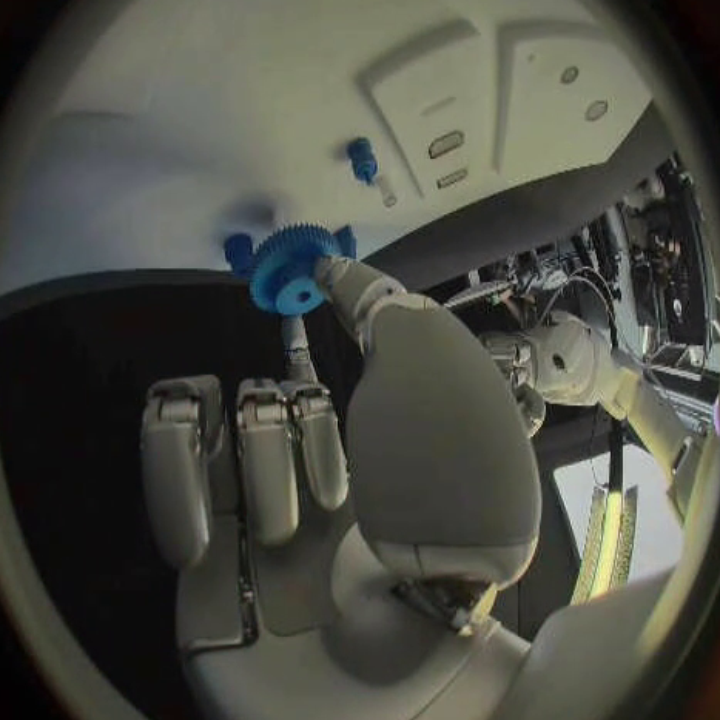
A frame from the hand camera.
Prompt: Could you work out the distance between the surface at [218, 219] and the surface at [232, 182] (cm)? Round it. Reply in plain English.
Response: In the real scene, the surface at [218, 219] and the surface at [232, 182] are separated by 3 cm, point to point.

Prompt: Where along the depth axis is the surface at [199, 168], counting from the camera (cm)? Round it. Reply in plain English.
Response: The surface at [199, 168] has a depth from the camera of 6 cm.

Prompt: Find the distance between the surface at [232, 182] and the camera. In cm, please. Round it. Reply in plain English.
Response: From the lens, the surface at [232, 182] is about 8 cm away.

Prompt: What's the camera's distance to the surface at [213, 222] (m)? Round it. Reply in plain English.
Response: The surface at [213, 222] sits 0.10 m from the camera.

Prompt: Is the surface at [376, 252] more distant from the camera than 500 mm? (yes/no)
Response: No.

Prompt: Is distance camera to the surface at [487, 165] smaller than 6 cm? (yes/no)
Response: No.

